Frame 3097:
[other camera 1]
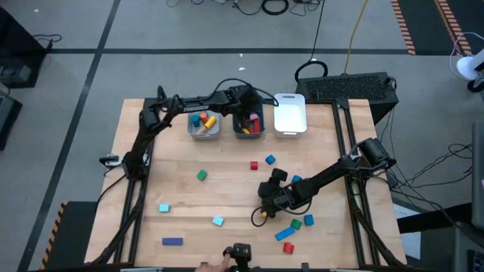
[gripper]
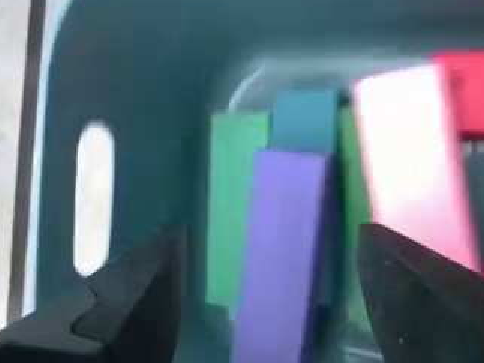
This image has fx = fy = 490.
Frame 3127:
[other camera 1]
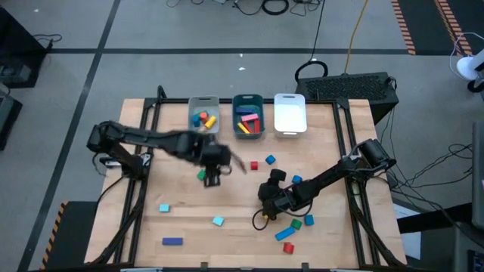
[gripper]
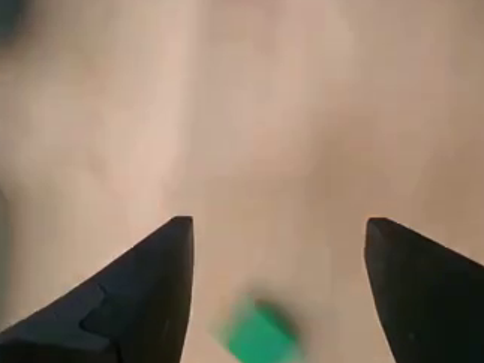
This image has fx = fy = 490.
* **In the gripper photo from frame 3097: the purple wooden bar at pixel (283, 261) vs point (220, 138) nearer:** the purple wooden bar at pixel (283, 261)
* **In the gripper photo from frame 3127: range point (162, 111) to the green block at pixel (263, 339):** 14.1 centimetres
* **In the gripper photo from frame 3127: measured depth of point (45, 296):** 30.1 centimetres
